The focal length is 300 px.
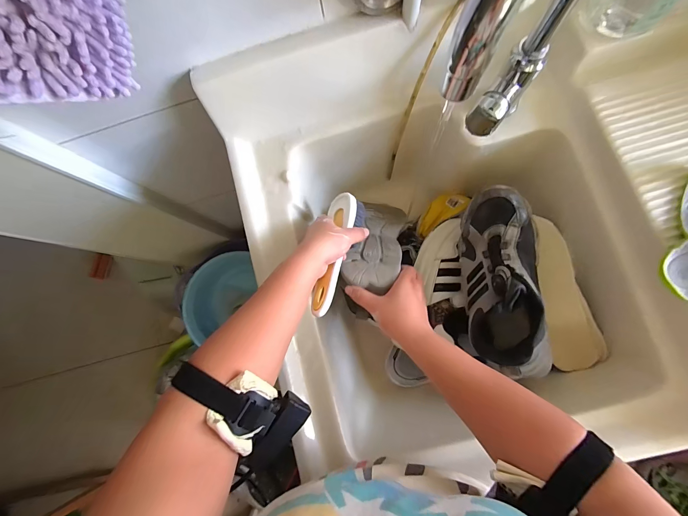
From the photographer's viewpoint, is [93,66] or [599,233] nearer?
[93,66]

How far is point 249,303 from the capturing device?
12.20 inches

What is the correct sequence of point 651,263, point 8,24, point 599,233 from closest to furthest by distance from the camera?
point 8,24 < point 651,263 < point 599,233

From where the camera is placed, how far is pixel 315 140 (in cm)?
45.9

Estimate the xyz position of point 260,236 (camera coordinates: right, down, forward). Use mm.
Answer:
(-118, -31, 427)

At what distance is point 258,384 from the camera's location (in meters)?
0.268

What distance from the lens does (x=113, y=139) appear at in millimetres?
496

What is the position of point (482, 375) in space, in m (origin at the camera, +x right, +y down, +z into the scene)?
(0.135, 0.114, 0.294)

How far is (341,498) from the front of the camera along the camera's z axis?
0.229 metres

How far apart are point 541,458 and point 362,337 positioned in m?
0.403

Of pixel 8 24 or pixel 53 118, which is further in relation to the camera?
pixel 53 118

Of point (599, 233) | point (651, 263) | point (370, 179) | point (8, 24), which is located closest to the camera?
point (8, 24)

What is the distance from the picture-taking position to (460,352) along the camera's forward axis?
1.034 ft

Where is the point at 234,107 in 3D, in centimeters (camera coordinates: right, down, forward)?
(-15.3, -21.2, 42.5)

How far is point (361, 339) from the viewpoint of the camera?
0.630 meters

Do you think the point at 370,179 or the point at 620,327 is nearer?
the point at 620,327

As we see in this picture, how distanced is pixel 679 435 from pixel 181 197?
90.8 centimetres

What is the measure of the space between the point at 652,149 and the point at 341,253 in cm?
39.5

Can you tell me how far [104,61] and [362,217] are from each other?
1.047ft

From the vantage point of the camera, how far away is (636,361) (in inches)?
15.70

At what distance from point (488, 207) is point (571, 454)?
306 mm

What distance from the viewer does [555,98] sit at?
410 millimetres

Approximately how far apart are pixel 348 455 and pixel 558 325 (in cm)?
34.9
